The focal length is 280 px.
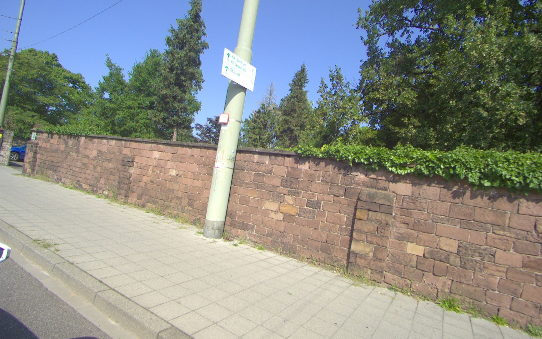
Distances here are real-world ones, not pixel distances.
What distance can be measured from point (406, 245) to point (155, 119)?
50.8ft

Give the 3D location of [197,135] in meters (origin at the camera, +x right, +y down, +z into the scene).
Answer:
(-16.95, -9.02, 63.30)

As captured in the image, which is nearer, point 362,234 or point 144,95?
point 362,234

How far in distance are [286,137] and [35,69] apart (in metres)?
30.8

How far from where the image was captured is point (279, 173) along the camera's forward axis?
5618 millimetres

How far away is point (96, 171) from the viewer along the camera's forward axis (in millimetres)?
9498

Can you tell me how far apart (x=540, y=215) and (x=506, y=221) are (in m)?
0.34

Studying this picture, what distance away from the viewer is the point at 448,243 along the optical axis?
4031 millimetres

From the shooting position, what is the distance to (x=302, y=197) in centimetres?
532

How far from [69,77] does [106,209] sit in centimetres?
4452

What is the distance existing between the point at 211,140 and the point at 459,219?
195 ft

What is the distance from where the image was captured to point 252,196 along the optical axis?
5.91 m

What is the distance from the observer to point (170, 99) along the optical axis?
52.5 feet

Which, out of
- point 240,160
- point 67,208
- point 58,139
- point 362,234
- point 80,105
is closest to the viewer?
point 362,234

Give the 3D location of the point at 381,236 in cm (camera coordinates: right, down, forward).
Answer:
(173, 91, 441)

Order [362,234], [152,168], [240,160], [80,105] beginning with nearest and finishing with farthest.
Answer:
[362,234] → [240,160] → [152,168] → [80,105]

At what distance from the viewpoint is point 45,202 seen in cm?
713

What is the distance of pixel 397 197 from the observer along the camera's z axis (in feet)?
14.6

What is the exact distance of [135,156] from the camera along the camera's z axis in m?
8.40

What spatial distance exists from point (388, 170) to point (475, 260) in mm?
1669

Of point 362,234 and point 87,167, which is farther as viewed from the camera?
point 87,167

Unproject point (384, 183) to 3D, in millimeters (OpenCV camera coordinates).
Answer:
(1845, 98, 4567)

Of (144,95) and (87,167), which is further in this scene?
(144,95)
